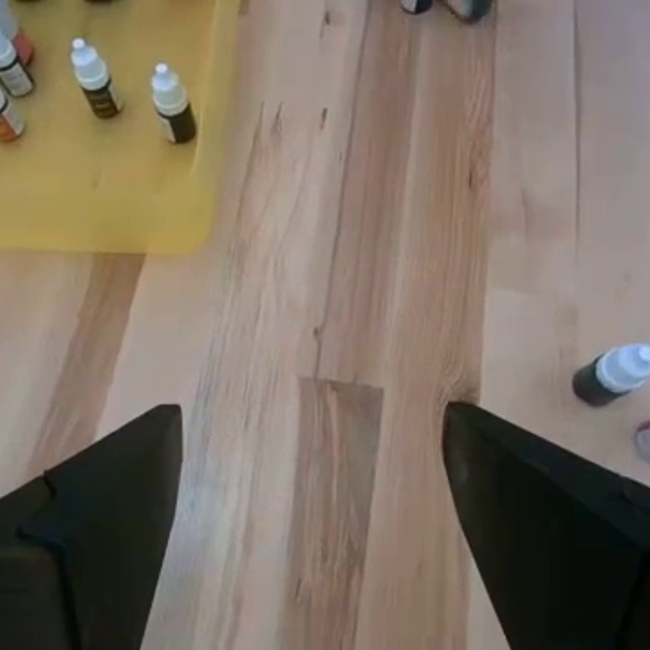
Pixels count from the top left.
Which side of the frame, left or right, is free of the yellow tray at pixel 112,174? right
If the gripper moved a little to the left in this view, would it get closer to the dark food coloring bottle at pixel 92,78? yes
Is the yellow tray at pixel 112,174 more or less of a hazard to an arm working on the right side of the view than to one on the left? less
